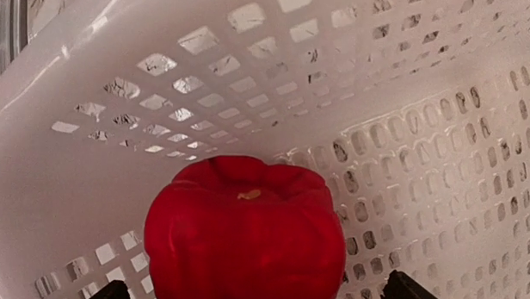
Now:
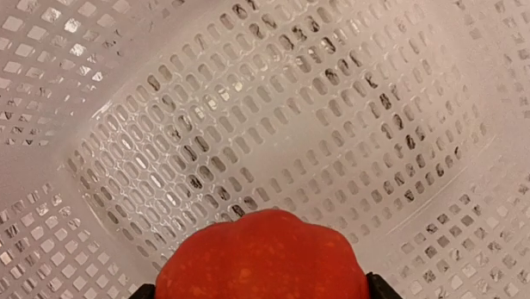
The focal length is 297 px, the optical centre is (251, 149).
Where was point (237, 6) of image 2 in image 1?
[462, 95]
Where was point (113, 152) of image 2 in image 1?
hidden
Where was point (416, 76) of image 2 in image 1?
out of view
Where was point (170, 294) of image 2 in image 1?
on the gripper
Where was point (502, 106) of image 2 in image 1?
out of view
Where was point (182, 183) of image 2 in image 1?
hidden
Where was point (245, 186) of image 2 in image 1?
hidden
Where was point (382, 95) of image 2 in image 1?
out of view
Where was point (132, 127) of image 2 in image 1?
hidden
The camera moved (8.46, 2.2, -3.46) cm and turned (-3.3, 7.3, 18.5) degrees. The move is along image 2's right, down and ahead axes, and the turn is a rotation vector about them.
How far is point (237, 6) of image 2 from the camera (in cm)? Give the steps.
Same point in image 1: (462, 95)
Lens distortion: too large to triangulate
Depth by eye ≈ 16.6 cm
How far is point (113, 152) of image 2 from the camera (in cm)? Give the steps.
Same point in image 1: hidden, so can't triangulate
Depth by eye ≈ 18.7 cm
